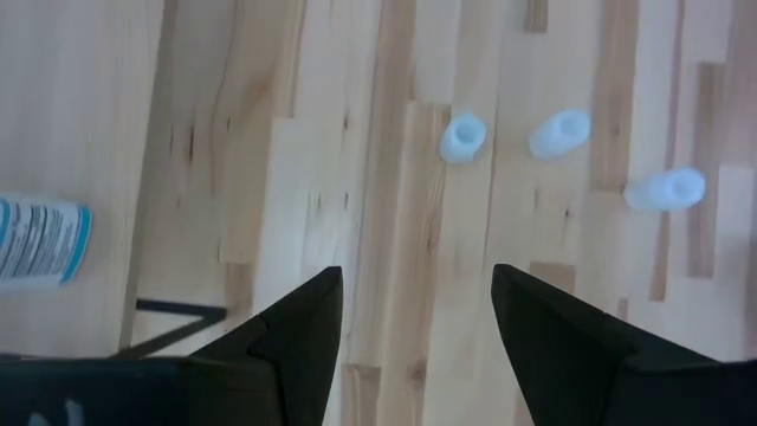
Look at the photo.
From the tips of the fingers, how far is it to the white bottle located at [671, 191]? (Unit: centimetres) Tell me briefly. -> Roughly 30.9 cm.
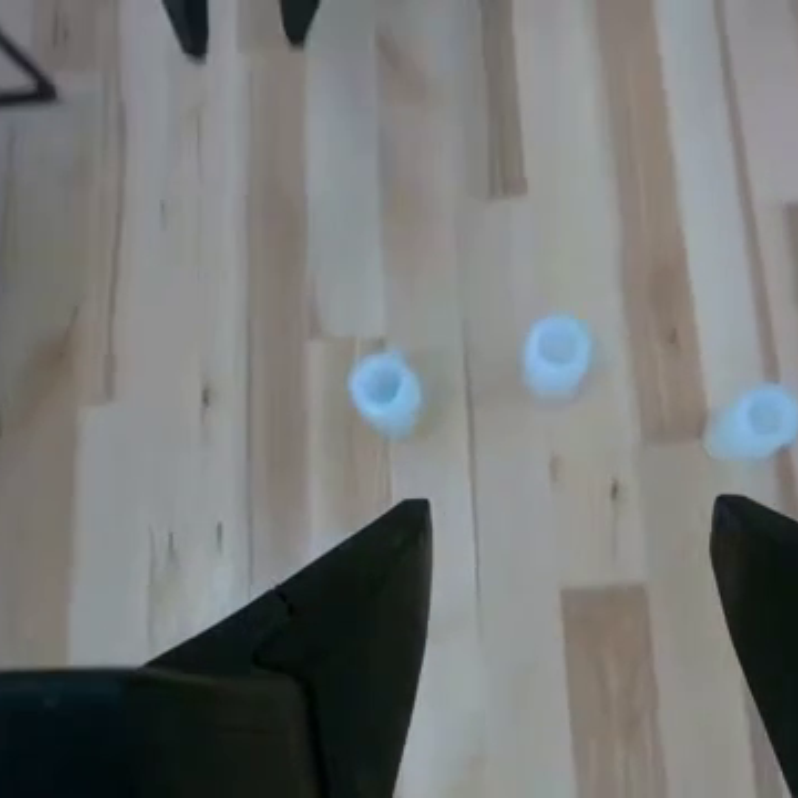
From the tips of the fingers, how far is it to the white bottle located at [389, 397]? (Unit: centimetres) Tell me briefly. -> Roughly 25.2 cm.
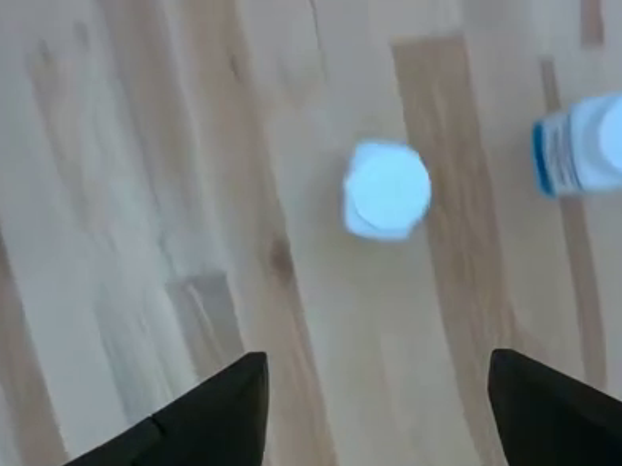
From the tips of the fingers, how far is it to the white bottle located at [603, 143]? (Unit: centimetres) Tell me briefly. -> Roughly 20.7 cm.
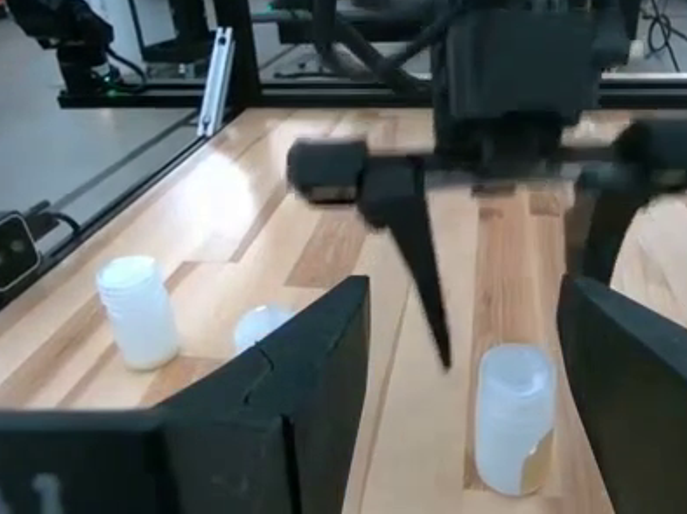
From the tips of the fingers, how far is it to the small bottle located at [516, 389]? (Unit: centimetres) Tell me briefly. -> Roughly 12.8 cm.
